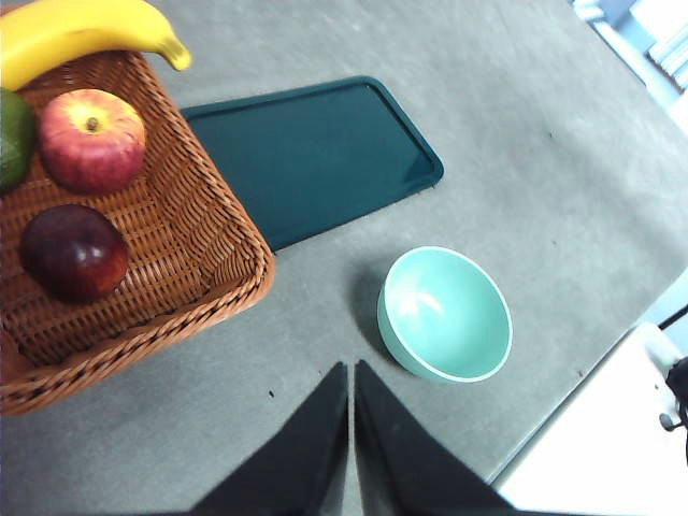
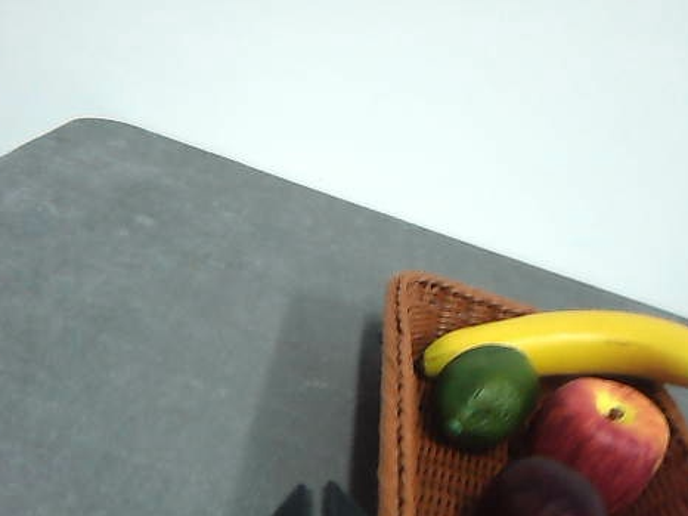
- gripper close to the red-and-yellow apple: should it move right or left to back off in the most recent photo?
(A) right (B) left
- B
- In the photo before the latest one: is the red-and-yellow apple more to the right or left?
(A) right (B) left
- B
